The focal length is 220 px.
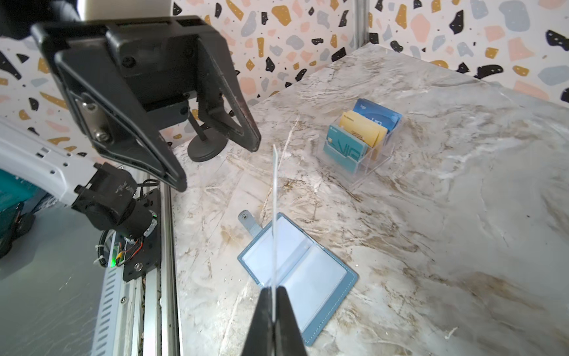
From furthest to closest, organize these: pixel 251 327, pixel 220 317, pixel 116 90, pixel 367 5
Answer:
pixel 367 5
pixel 220 317
pixel 116 90
pixel 251 327

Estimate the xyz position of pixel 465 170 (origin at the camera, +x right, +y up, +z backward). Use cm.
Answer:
(28.3, 1.1, -36.0)

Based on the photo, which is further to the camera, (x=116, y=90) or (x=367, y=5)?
(x=367, y=5)

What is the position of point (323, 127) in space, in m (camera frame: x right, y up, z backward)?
(0.088, 0.110, -0.514)

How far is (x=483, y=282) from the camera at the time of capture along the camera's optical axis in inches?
10.63

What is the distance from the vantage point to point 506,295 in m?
0.258

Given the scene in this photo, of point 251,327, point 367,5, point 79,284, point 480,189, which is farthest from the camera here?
point 367,5

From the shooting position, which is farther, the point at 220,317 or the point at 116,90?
the point at 220,317

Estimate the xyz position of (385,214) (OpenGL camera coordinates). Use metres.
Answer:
(0.154, -0.052, -0.349)

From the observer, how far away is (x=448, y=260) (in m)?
0.292

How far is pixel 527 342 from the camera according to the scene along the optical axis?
233 millimetres

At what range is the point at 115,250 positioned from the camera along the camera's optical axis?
1.419ft

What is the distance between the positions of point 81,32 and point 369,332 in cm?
35.5

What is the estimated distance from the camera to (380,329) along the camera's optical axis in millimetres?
265

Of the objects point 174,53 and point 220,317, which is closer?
point 174,53

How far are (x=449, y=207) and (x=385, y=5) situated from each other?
570 millimetres

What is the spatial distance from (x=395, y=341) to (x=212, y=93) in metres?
0.306

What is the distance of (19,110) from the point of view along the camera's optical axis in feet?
1.624

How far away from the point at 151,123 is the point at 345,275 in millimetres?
288

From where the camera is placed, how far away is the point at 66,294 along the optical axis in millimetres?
401

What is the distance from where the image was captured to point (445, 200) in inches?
13.34

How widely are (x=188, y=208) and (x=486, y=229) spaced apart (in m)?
0.497

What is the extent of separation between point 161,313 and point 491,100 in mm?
687
